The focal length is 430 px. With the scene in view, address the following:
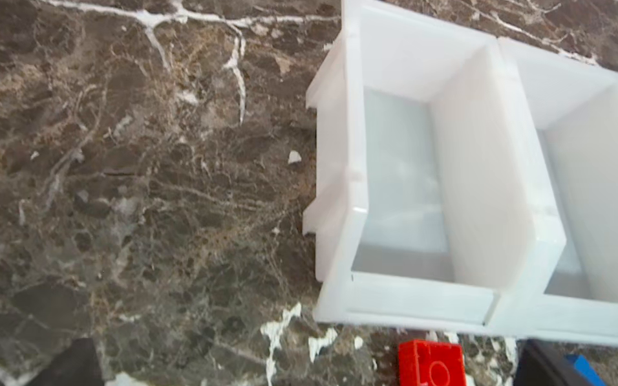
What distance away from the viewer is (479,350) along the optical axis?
306 mm

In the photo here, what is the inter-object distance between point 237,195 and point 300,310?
0.247 ft

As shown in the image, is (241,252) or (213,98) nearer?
(241,252)

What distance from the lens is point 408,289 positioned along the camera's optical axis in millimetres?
253

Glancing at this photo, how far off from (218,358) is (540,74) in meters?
0.292

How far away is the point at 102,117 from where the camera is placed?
27.0cm

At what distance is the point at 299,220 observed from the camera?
29.2cm

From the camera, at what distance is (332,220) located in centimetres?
24.1

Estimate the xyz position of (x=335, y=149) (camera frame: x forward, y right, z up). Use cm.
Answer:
(26.1, 1.5, 2.6)

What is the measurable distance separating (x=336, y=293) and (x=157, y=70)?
183 millimetres

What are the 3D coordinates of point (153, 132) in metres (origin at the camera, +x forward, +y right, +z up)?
(0.278, -0.100, 0.038)

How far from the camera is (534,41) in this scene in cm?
45.7

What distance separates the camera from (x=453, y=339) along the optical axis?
300 millimetres

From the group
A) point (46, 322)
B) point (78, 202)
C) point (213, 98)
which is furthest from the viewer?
point (213, 98)

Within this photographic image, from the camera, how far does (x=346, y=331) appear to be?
0.279 metres

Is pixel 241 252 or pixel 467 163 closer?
pixel 241 252

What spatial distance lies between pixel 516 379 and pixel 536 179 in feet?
0.629

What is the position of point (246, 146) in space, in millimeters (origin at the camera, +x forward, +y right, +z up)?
(297, -43, 31)

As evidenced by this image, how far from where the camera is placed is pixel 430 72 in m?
0.333

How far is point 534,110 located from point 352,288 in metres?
0.246

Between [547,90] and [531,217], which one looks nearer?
[531,217]

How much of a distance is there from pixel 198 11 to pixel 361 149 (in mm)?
183

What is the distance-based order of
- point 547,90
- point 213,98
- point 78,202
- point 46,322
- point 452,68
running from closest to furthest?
point 46,322 → point 78,202 → point 213,98 → point 452,68 → point 547,90
